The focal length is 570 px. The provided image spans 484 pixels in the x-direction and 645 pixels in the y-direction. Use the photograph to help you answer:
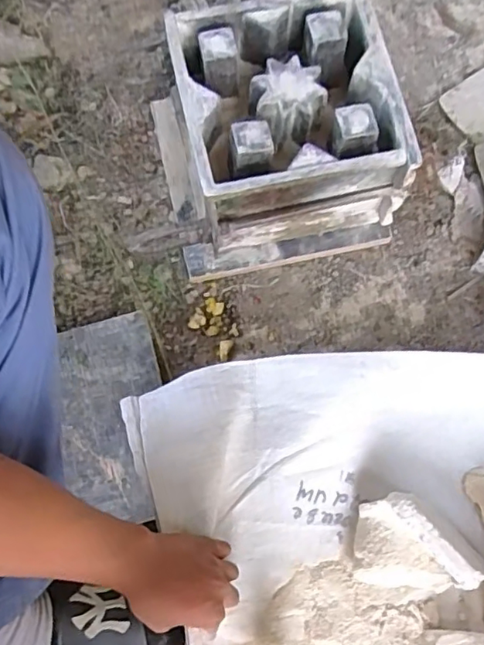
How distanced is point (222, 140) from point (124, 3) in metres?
0.320

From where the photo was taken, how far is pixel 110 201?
2.532ft

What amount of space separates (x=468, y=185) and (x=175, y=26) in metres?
0.393

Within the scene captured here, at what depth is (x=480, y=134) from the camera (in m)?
0.805

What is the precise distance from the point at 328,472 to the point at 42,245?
386 mm

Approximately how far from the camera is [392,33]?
872mm

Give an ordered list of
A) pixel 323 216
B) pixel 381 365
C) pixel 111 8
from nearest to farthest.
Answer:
pixel 381 365, pixel 323 216, pixel 111 8

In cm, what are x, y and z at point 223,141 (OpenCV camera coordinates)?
(-2.3, -19.9, 70.4)

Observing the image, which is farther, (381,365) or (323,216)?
(323,216)

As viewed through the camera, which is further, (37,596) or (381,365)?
(381,365)

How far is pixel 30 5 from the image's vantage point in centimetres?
85.2

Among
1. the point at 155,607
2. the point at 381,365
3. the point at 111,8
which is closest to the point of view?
the point at 155,607

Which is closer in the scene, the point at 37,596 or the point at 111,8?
the point at 37,596

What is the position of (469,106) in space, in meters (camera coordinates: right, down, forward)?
(0.299, -0.274, 0.829)

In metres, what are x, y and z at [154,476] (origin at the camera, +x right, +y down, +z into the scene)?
(-0.086, 0.153, 0.538)

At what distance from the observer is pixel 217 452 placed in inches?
22.44

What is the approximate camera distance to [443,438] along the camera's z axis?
2.136 ft

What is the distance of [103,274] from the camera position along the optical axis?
2.357 feet

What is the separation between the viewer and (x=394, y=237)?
0.751 m

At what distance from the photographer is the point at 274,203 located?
0.666 meters

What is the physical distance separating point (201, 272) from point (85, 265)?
14.5cm

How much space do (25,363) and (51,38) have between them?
0.597 metres

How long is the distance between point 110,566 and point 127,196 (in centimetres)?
50.1
